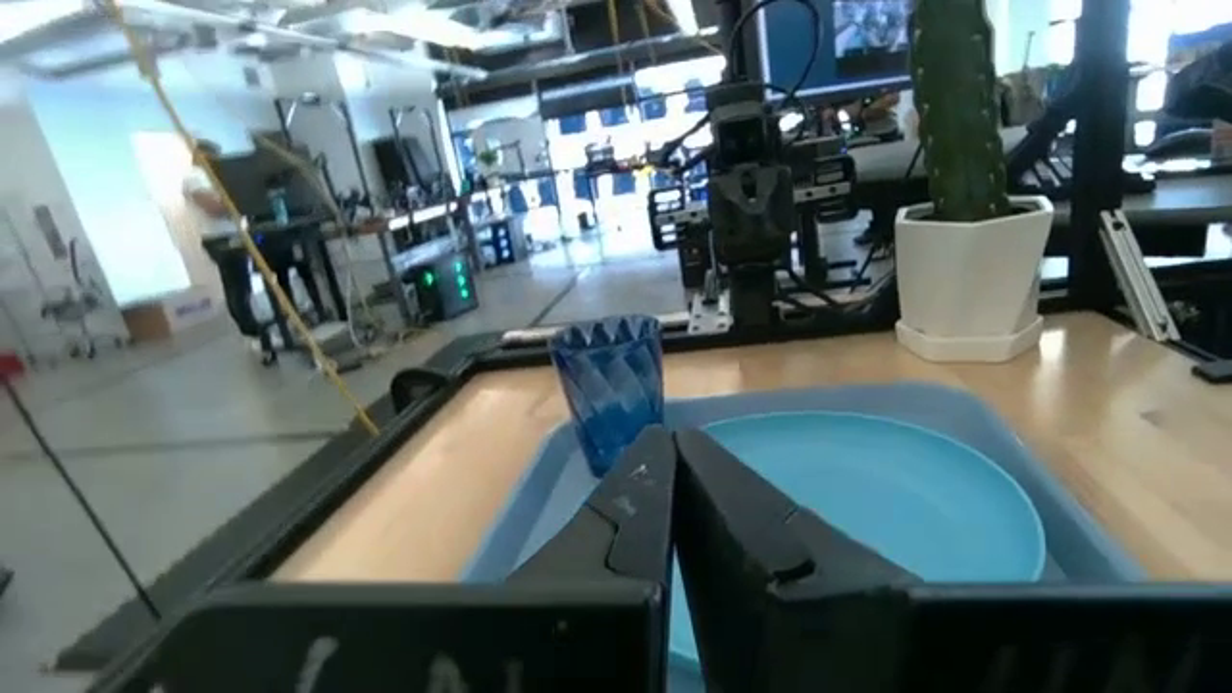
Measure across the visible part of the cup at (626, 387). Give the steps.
Actual size ~ 7.5 cm
Opposite edges: (571, 406), (661, 376)
Apparent size = sqrt((661 - 571)**2 + (406 - 376)**2) = 95 px
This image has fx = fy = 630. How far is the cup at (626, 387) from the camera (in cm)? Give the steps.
Distance = focal length * actual size / apparent size = 630 * 7.5 / 95 = 49.7 cm
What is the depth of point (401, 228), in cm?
544.1
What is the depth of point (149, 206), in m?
5.319
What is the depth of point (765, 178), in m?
0.535
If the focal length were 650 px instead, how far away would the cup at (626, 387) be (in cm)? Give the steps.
Distance = focal length * actual size / apparent size = 650 * 7.5 / 95 = 51.3 cm
